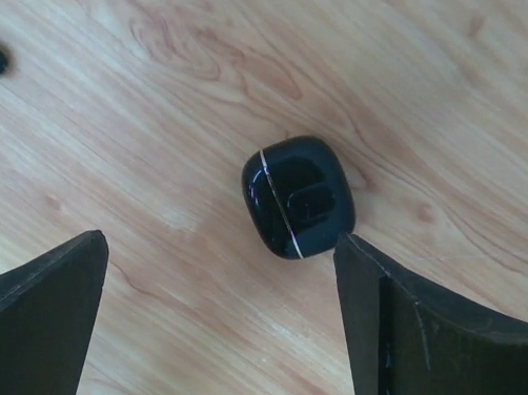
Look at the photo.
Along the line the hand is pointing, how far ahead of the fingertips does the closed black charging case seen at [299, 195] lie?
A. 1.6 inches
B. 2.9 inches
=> A
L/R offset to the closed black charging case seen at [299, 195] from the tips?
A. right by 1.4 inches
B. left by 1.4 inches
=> A
